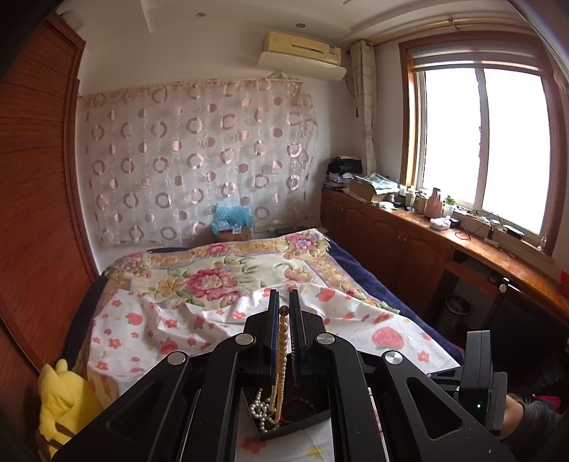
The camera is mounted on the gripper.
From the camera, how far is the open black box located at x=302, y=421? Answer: 0.22 meters
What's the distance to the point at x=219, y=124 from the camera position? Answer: 1.68 meters
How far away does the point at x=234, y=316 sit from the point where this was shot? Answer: 0.83 meters
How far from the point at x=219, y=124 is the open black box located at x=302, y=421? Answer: 2.03 meters
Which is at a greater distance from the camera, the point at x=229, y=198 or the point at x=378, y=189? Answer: The point at x=229, y=198
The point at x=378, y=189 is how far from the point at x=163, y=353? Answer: 1.75 meters
